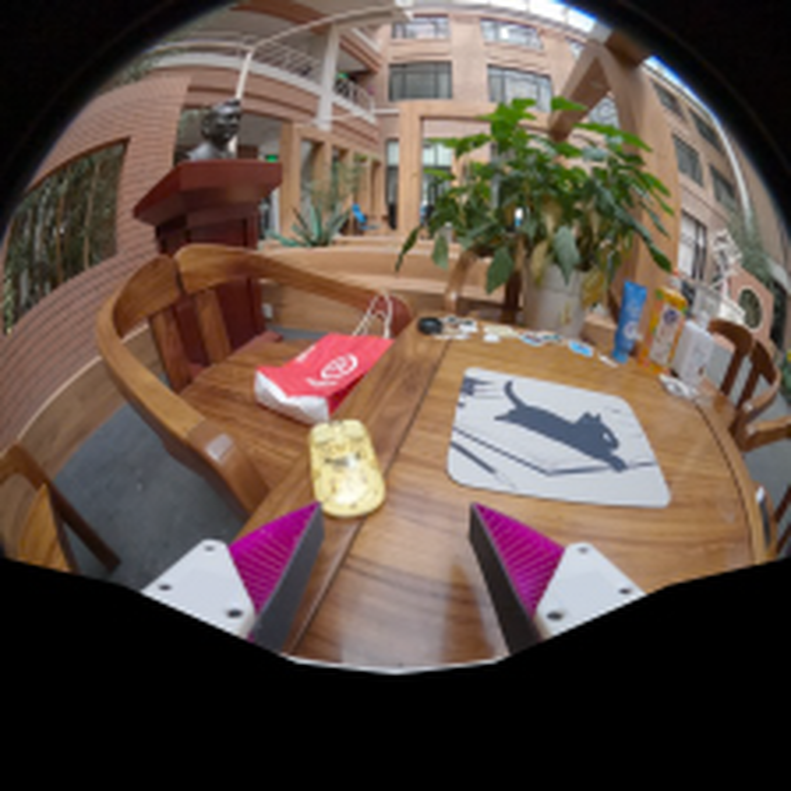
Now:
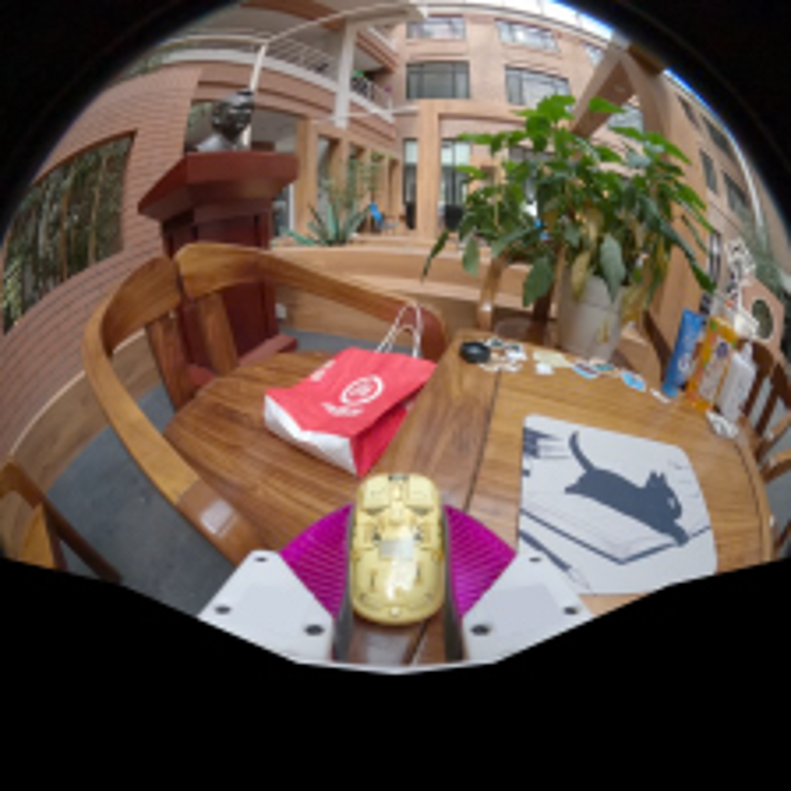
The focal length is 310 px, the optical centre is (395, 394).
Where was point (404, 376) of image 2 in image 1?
[375, 352]
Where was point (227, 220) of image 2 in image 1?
[217, 224]
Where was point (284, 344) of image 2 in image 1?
[271, 338]
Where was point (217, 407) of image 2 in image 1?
[212, 389]
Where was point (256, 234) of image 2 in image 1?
[244, 236]
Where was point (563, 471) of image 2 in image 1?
[495, 405]
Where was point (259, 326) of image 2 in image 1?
[248, 322]
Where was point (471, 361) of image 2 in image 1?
[426, 333]
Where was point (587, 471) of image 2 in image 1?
[518, 407]
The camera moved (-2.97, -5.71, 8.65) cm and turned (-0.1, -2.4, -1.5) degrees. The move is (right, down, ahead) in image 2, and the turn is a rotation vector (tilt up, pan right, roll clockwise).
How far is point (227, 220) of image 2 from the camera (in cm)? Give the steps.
Same point in image 1: (217, 224)
Lens distortion: too large to triangulate
Depth by eye: about 101.1 cm
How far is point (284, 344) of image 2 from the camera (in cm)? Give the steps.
Same point in image 1: (271, 338)
Lens distortion: too large to triangulate
Depth by eye: about 155.7 cm
